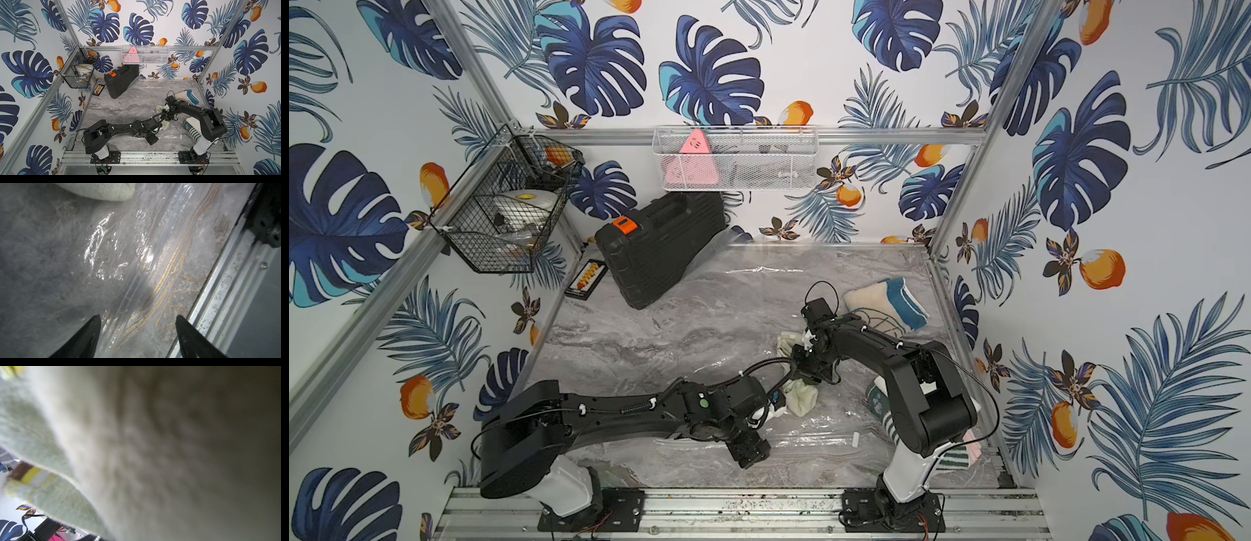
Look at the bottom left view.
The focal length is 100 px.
### Estimate depth: point (27, 503). (in centimetres) Tell me briefly.
The camera is 6.9 cm from point (27, 503).

### Along the viewing direction, how far away is point (76, 526)? (in centimetres) Tell me briefly.
It's roughly 7.7 cm from the lens.

### Tell me how far it is between point (27, 503) and point (76, 526). (in centimetres) Tell me briefly.
Just about 3.7 cm.

